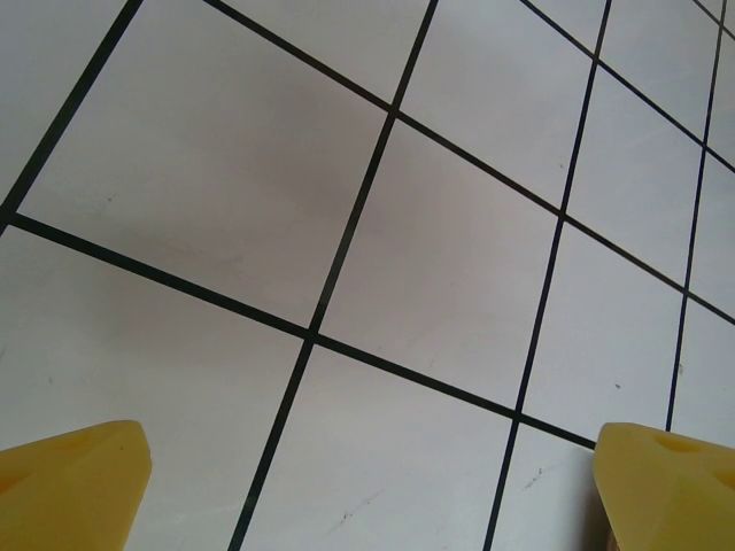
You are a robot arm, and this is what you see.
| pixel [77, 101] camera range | 142 mm |
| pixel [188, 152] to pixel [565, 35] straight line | 209 mm |
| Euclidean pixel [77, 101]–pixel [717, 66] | 372 mm |
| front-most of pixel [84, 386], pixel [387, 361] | pixel [84, 386] |
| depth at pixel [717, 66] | 301 mm |
